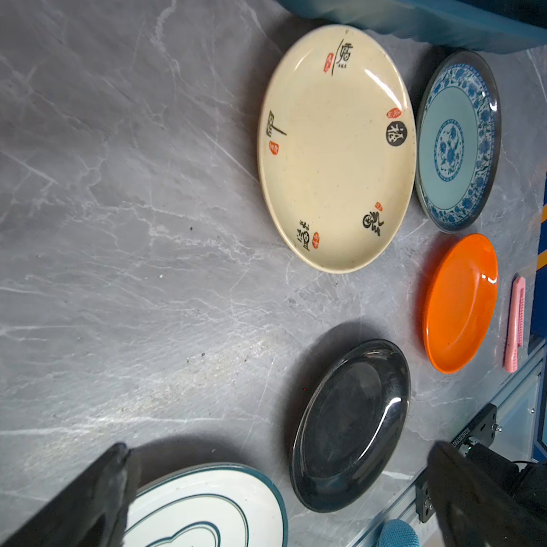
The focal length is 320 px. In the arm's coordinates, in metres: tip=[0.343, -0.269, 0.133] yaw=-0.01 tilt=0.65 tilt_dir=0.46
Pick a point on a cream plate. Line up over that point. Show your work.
Cream plate: pixel (335, 127)
Spot straight below the gripper: (165, 338)
Gap right in the image ≈ 0.128 m
Gap up in the image ≈ 0.127 m
Image right, in the arm's axes = (cos(yaw), sin(yaw)) = (cos(-0.01), sin(-0.01)) = (1.000, -0.010)
Image up, in the arm's axes = (-sin(yaw), cos(yaw)) = (0.010, 1.000)
Move = gap right × image right + gap up × image up = 0.128 × (1.000, -0.010) + 0.127 × (0.010, 1.000) = (0.129, 0.126) m
New position = tip + move = (0.343, -0.269) + (0.129, 0.126) = (0.472, -0.143) m
Length of the move = √(0.129² + 0.126²) = 0.180 m
Lined up before the move (within 0.02 m)? 0.180 ≥ 0.02, so no
